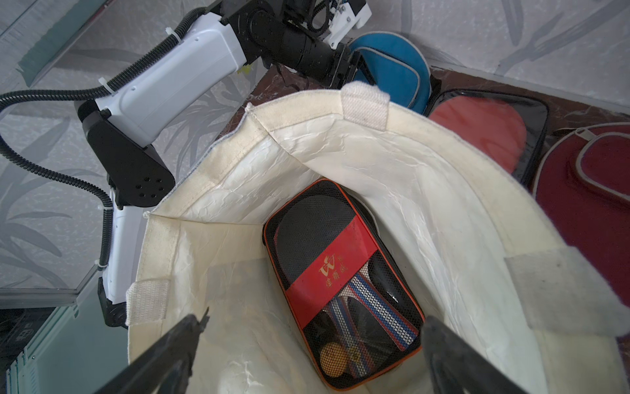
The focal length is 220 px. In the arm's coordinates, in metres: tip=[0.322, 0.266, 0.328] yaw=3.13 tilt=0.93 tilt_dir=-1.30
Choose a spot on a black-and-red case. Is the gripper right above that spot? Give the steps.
Black-and-red case: pixel (357, 312)
Spot straight below the gripper: (372, 309)
Gap right in the picture ≈ -0.021 m
Gap up in the picture ≈ -0.004 m
Picture right, in the arm's axes = (cos(yaw), sin(yaw)) = (cos(3.13), sin(3.13)) = (-1.000, 0.012)
Picture up, in the arm's axes = (-sin(yaw), cos(yaw)) = (-0.012, -1.000)
Move = gap right · picture right + gap up · picture up = -0.021 · (-1.000, 0.012) + (-0.004) · (-0.012, -1.000) = (0.021, 0.004) m
New position = tip + move = (0.322, 0.266) + (0.021, 0.004) = (0.343, 0.270) m
Distance to move = √(0.021² + 0.004²) = 0.021 m
Lined up (within 0.02 m)? 0.021 ≥ 0.02, so no
